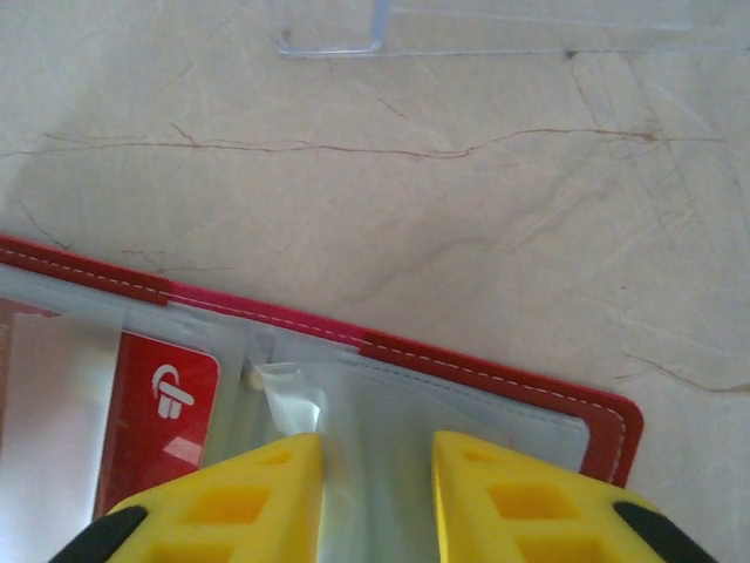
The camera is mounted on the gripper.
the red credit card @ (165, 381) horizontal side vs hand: Left
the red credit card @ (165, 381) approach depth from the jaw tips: 11 mm
